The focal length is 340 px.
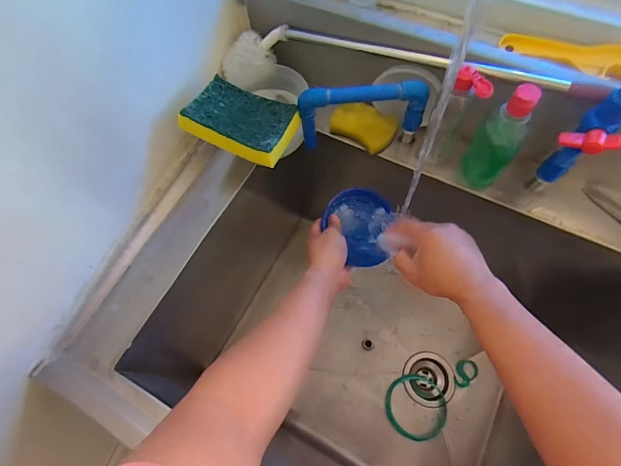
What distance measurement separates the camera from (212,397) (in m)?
0.283

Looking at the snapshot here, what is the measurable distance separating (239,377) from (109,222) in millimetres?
308

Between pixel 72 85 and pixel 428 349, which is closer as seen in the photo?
pixel 72 85

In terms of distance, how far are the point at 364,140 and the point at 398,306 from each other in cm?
46.9

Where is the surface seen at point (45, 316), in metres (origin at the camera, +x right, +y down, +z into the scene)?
(-0.328, 0.104, 0.427)

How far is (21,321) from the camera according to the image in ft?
1.305

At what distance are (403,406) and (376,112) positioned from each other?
2.036ft

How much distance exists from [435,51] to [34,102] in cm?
46.5

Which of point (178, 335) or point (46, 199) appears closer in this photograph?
point (46, 199)

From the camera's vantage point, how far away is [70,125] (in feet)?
1.202

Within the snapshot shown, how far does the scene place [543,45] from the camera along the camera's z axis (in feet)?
1.444

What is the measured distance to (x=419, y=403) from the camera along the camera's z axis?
30.07 inches

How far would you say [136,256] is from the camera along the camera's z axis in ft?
1.680

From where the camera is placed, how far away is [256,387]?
31.1cm

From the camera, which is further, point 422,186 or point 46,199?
point 422,186

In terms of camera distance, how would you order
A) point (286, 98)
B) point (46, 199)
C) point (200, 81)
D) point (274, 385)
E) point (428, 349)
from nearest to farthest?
point (274, 385) < point (46, 199) < point (200, 81) < point (286, 98) < point (428, 349)

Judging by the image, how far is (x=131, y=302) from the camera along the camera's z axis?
48.6cm

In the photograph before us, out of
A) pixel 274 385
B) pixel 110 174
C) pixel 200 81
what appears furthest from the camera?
pixel 200 81

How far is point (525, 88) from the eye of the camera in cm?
38.9

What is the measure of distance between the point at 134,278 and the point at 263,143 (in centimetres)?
27.0

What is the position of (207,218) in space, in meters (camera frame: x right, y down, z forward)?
(-0.158, -0.023, 0.526)

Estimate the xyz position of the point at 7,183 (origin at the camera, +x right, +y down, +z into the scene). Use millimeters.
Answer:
(-281, -46, 320)

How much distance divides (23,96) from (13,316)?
9.41 inches
